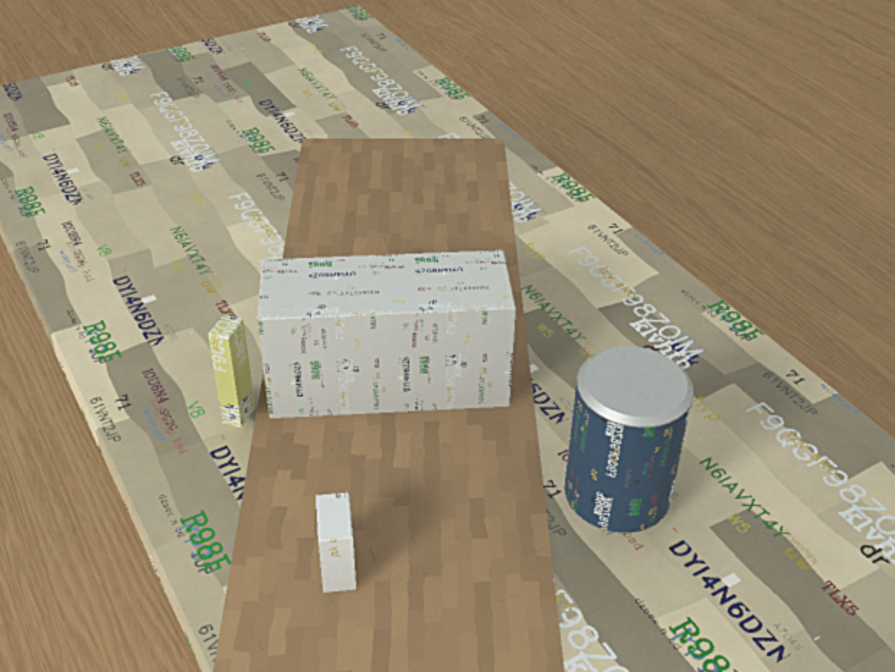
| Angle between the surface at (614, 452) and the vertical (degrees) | 0 |
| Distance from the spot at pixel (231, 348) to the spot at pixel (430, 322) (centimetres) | 14.0 |
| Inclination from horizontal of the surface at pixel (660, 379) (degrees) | 0 |
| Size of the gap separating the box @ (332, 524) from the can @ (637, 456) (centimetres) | 15.1 |
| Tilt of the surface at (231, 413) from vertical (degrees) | 0 |
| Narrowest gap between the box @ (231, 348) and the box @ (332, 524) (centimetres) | 12.9 |
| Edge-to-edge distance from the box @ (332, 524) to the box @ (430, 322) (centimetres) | 12.1 |
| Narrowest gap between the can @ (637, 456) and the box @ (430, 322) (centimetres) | 7.5 |
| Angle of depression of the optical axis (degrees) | 41 |
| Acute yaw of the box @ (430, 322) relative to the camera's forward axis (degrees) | 85 |
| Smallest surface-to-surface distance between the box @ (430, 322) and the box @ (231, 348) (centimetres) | 1.1 |
